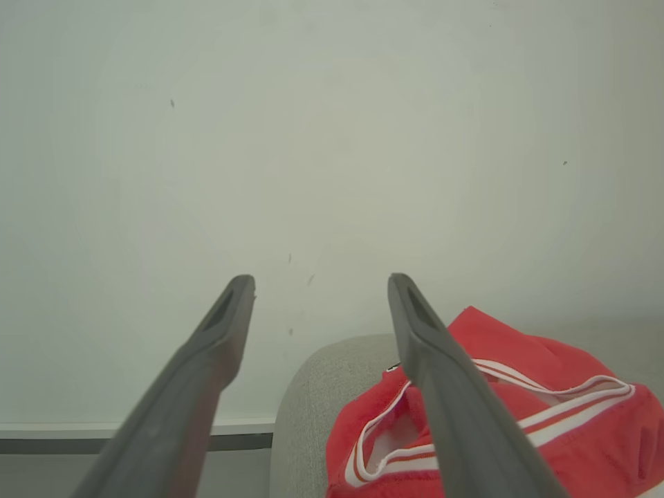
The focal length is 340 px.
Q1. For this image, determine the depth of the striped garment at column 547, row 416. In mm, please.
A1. 171 mm

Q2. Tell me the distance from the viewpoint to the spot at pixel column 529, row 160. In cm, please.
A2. 48.7 cm

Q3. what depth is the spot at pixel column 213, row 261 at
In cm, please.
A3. 47.8 cm

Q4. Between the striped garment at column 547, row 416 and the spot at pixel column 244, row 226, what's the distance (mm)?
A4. 401 mm

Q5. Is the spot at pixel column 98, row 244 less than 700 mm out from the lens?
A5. Yes

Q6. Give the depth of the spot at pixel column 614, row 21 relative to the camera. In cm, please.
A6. 43.4 cm

